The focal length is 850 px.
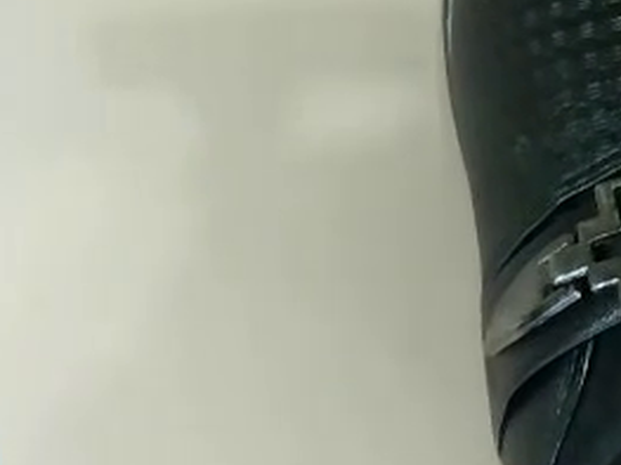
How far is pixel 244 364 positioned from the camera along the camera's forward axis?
21.7cm

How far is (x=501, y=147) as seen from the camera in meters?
0.161

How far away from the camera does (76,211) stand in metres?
0.212

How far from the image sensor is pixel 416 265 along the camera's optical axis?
207 millimetres

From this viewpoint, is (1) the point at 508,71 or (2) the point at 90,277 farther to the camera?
(2) the point at 90,277

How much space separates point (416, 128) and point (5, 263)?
111mm

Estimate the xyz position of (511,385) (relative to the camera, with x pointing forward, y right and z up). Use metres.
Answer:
(0.147, 0.035, -0.027)

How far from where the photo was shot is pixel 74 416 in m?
0.225

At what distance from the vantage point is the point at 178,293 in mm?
214

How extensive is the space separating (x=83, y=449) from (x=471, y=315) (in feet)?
0.369

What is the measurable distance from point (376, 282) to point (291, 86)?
52mm

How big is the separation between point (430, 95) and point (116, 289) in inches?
3.61

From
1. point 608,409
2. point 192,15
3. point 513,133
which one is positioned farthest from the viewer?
point 192,15

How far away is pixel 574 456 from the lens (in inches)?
5.08

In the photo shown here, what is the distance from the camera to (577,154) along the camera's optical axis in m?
0.141

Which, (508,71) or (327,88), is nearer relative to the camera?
(508,71)

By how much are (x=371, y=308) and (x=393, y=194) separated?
2.9 centimetres

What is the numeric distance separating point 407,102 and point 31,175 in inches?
3.75

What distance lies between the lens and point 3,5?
20.2 centimetres

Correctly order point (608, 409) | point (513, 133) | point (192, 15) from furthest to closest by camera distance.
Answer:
point (192, 15), point (513, 133), point (608, 409)

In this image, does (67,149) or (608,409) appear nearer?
(608,409)

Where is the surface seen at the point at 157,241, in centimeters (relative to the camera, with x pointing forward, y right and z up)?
(21.2, -3.9, -0.2)

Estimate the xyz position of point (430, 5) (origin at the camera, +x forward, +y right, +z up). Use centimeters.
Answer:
(19.3, 2.6, 5.3)
